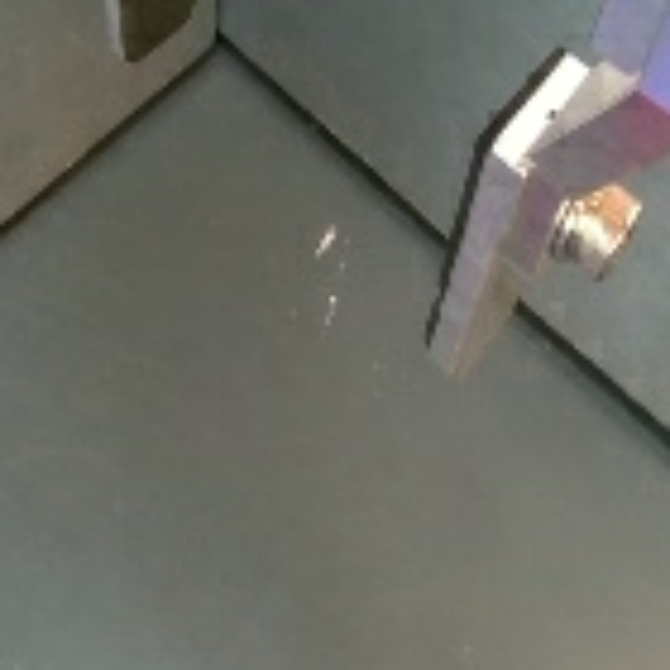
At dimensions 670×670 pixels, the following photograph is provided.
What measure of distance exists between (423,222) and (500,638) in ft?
0.527

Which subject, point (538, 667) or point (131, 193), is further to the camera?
point (131, 193)

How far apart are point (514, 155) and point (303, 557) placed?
215 mm

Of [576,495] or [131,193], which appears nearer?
[576,495]

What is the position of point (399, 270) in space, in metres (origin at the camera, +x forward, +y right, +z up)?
(0.375, 0.031, 0.024)

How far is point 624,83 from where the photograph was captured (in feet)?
0.331

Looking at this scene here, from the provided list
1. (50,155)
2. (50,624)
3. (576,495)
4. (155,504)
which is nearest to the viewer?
(50,624)

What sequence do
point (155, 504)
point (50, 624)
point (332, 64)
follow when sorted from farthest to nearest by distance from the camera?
point (332, 64), point (155, 504), point (50, 624)

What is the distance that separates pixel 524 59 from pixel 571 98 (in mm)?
252

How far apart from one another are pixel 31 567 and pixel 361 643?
13.3cm

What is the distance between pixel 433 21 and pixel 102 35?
0.558 ft

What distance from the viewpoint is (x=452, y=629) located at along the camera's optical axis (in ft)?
0.981

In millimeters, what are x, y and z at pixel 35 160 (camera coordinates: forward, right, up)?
(364, -152, 67)

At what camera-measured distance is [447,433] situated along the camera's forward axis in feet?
1.105

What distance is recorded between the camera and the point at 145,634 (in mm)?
284

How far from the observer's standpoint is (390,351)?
1.159 feet

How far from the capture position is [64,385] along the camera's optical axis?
1.074 feet

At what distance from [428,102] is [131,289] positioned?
0.161 meters

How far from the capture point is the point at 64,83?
0.371m

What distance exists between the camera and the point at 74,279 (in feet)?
1.159

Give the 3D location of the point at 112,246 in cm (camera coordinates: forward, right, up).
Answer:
(36.5, -11.1, 3.3)

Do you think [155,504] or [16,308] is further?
[16,308]

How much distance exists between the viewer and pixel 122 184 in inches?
15.08
